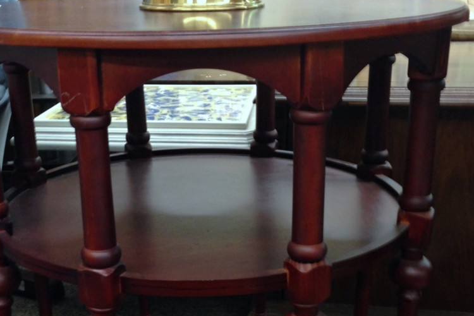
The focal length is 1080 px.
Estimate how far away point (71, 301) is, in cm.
221.2
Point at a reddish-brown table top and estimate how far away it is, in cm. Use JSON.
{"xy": [200, 26], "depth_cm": 119.8}
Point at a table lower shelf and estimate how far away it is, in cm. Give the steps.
Position in the image: (203, 221)
Edge pixels: (2, 234), (394, 215)
Span in pixels = √((394 − 2)² + (234 − 215)²) = 392 px
Physical span ≈ 53.6 cm
Distance = focal length × physical span / span in pixels = 1080 × 53.6 / 392 = 147.7 cm
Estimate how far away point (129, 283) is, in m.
1.296
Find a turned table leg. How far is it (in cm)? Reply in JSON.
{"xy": [306, 300], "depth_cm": 127.4}
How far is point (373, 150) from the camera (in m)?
1.612
